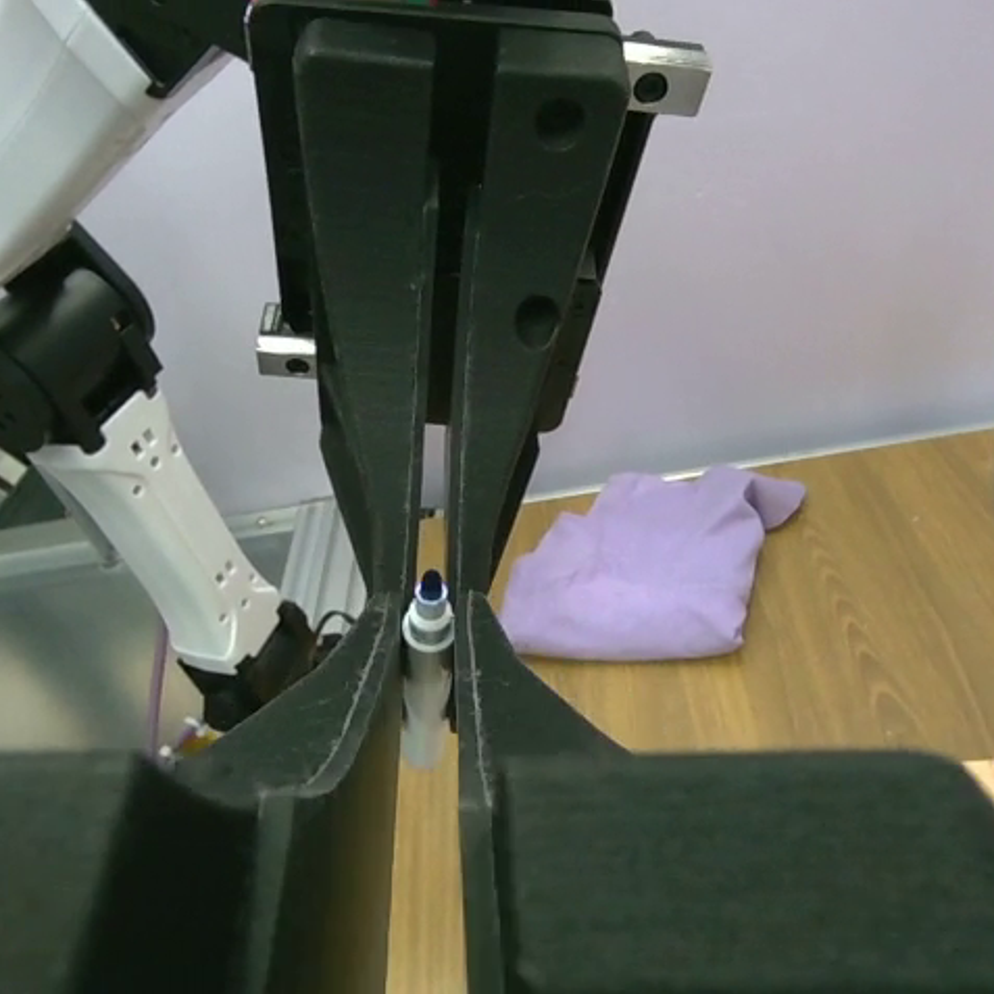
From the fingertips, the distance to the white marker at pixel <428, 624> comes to 0.9 centimeters.
